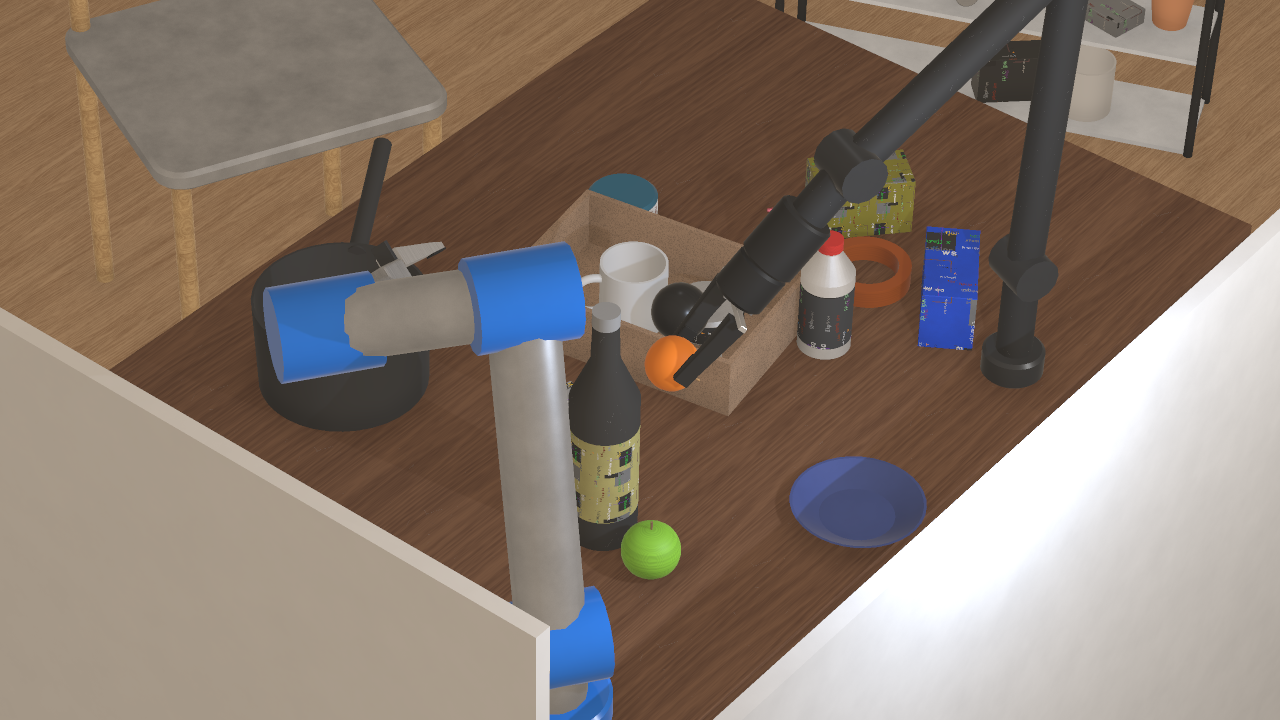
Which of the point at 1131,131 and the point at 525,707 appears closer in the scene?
the point at 525,707

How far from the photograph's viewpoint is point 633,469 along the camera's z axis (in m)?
3.709

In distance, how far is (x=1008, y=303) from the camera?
392.7 cm

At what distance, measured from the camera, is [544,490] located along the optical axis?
11.178 ft

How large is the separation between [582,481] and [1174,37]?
2.178 meters

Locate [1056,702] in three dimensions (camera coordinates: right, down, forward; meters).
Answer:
(0.443, 0.364, 3.722)

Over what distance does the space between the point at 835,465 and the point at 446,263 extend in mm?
580

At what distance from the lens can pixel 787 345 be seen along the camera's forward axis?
403.4cm

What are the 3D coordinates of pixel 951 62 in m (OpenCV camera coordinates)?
(0.323, -0.309, 3.632)

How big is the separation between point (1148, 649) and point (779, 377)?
517mm

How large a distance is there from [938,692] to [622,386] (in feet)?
1.561

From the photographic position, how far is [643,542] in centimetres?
369.2

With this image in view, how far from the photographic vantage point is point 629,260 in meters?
4.058

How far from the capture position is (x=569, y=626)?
346.6cm

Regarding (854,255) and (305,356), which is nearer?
(305,356)

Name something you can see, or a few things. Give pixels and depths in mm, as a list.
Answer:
- bottle (605, 437): 3658 mm
- box (949, 288): 4001 mm

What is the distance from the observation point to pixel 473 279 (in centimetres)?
331.9
